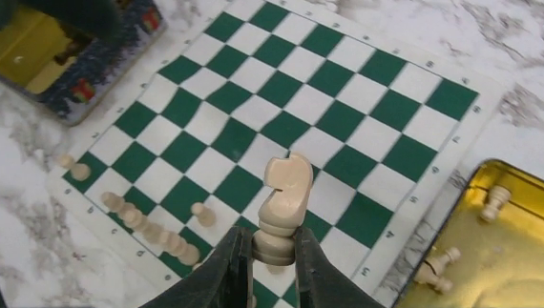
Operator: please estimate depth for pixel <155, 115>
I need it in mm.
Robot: 445 mm.
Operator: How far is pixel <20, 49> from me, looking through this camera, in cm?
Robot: 53.1 cm.
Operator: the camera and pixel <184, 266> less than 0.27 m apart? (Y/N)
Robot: N.
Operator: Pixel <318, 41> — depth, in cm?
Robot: 44.9 cm.
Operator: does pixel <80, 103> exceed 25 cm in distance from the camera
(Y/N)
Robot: Y.
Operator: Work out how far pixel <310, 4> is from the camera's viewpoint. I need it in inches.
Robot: 18.9 in.
